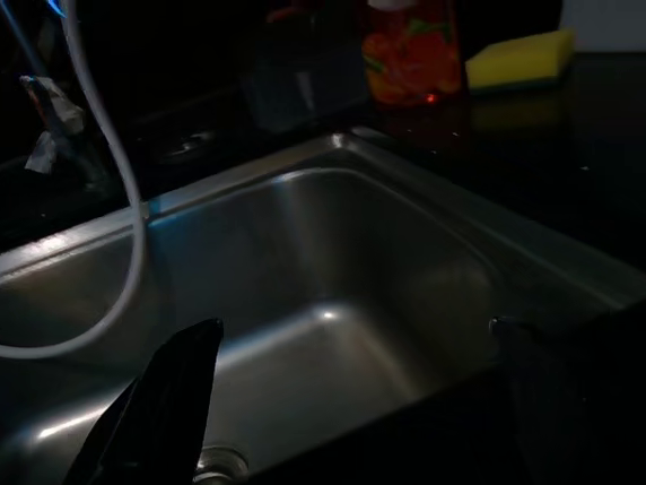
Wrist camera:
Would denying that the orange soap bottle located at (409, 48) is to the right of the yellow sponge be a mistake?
no
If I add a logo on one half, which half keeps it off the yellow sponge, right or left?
left
